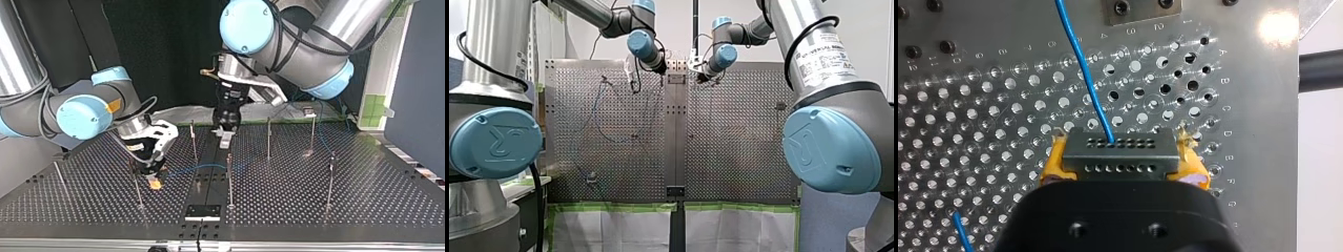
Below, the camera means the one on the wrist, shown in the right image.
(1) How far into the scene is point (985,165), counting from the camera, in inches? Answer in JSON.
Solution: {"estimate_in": 11.0}
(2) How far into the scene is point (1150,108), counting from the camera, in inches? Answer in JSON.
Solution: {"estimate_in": 9.9}
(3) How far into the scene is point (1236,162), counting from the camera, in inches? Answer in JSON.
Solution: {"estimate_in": 10.7}
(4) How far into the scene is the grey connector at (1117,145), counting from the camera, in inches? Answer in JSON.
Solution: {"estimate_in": 4.7}
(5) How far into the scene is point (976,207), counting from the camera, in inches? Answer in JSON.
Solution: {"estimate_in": 11.4}
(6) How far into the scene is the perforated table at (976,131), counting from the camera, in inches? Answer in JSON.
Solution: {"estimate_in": 10.7}
